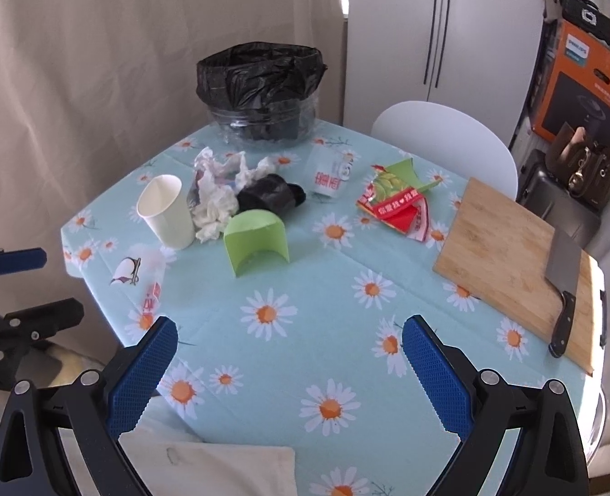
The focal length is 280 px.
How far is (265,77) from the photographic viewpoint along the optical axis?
1.238ft

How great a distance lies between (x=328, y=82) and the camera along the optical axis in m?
1.308

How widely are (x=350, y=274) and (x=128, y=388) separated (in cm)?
31.1

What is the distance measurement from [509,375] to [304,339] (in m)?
0.271

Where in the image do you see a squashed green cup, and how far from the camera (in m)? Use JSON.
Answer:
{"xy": [255, 241], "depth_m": 0.330}

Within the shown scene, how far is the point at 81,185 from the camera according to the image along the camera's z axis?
1.846 feet

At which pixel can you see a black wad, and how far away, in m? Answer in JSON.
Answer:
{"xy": [269, 195], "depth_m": 0.372}

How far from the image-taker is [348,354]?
29.0 cm

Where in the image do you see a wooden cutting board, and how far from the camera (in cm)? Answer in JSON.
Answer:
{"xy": [510, 266], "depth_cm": 33.6}

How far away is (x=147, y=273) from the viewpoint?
35.3cm

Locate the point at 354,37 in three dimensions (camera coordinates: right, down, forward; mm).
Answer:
(291, -1131, 1190)

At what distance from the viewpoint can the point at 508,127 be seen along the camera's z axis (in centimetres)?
101.9

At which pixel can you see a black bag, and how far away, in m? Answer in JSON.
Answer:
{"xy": [262, 91], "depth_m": 0.392}

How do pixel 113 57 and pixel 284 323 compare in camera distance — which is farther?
pixel 113 57

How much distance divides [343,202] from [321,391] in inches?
11.13

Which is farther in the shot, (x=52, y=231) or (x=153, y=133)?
(x=153, y=133)

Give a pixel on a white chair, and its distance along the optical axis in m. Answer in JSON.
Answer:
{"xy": [446, 138], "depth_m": 0.562}

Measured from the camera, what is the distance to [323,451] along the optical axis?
0.735 ft

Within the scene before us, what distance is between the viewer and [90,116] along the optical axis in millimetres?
493

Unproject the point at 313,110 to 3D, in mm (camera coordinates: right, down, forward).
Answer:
(19, -271, 507)

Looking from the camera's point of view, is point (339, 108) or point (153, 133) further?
point (339, 108)

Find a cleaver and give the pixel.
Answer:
[564, 284]

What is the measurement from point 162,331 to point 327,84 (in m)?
1.531
